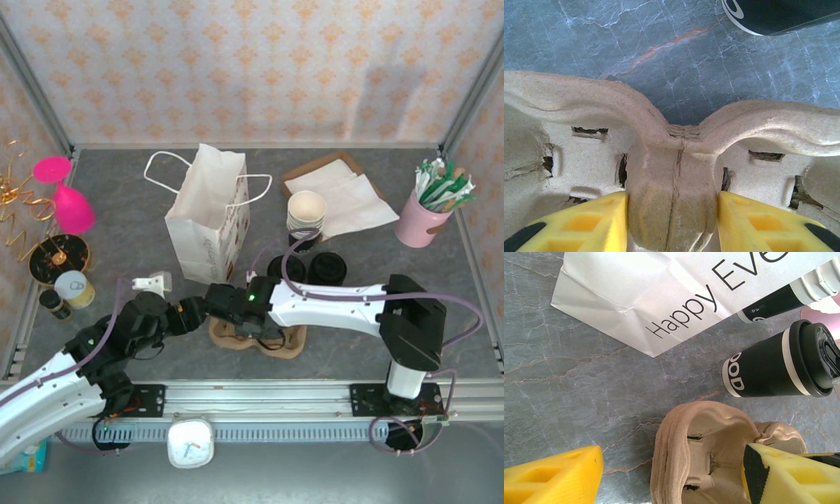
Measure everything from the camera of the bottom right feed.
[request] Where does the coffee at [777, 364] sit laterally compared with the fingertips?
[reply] right: 11.4cm
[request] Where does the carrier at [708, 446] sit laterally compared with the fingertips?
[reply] right: 3.9cm
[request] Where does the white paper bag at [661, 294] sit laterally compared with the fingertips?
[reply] left: 0.8cm
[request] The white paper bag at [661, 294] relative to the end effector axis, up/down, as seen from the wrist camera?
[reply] up: 6.2cm
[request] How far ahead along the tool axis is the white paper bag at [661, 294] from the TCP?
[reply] about 8.9cm
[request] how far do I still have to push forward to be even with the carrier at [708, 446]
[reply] about 9.4cm
